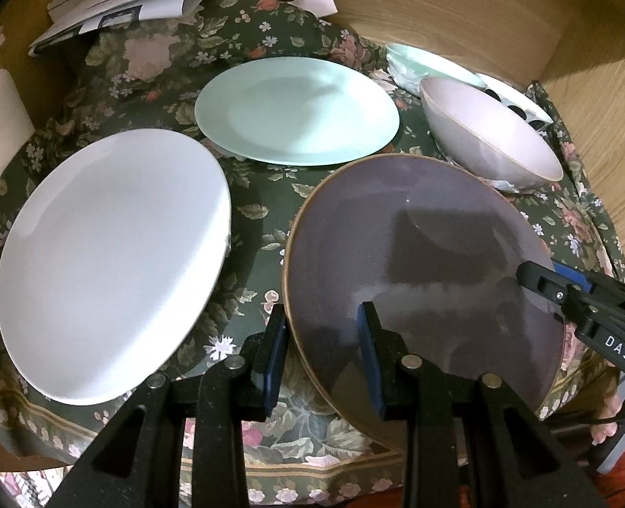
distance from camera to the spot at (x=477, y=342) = 13.0 cm
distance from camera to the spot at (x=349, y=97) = 24.2 cm
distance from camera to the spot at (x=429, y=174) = 17.2 cm
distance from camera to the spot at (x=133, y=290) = 12.6 cm
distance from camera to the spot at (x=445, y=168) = 17.3 cm
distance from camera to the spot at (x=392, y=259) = 14.9 cm
